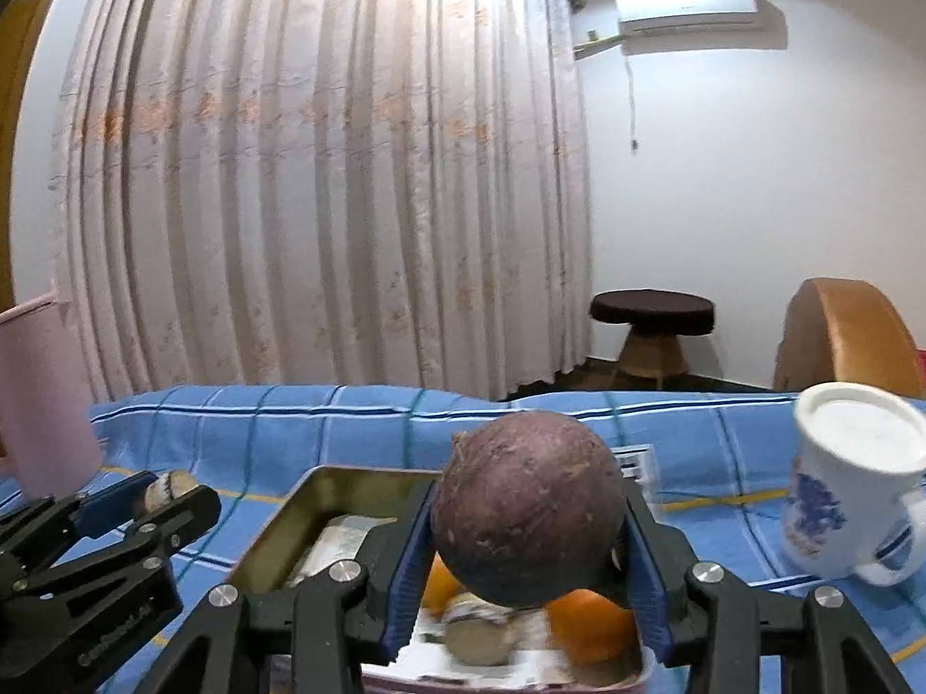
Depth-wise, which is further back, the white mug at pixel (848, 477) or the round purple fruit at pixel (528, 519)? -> Between the white mug at pixel (848, 477) and the round purple fruit at pixel (528, 519), the more distant from the lens is the white mug.
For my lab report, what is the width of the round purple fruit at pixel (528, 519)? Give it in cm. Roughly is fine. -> A grasp on the round purple fruit at pixel (528, 519) requires a jaw opening of about 4 cm.
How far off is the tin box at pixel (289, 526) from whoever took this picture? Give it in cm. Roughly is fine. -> Looking through the camera, the tin box at pixel (289, 526) is about 22 cm away.
